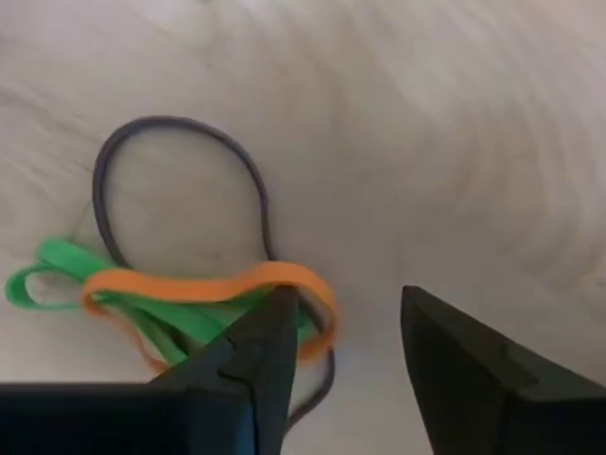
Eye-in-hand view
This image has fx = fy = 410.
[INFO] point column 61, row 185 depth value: 11 cm
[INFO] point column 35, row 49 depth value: 9 cm
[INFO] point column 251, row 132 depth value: 10 cm
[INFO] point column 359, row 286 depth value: 12 cm
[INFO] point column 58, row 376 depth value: 13 cm
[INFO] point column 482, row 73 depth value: 9 cm
